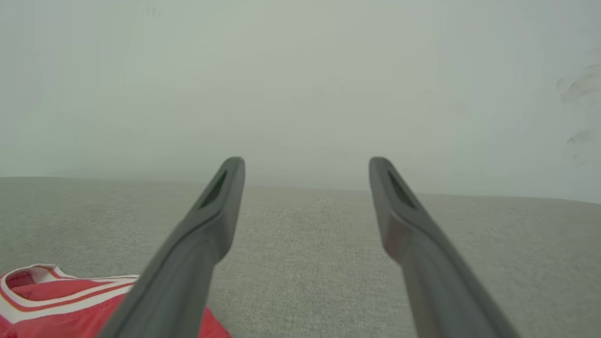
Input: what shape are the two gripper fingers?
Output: they're long and narrow toward rounded tips.
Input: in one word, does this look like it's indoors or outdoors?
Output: indoors
Input: Point [353, 50] and point [17, 110]: how much farther off is the second one, in centimeters?
Output: ~20.0cm
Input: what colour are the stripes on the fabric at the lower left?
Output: the stripes are white.
Input: Need depth of the spot near [42, 293] from the camera. Report lengths in centimeters.
Output: ~23.7cm
Input: camera to point [532, 237] longer than camera to point [77, 39]? Yes or no?
Output: no
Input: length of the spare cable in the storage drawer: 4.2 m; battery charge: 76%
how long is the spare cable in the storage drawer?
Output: 4.2 m long
Input: Is it the case that point [293, 172] is closer to the camera than point [118, 253]? Yes or no?
Output: no
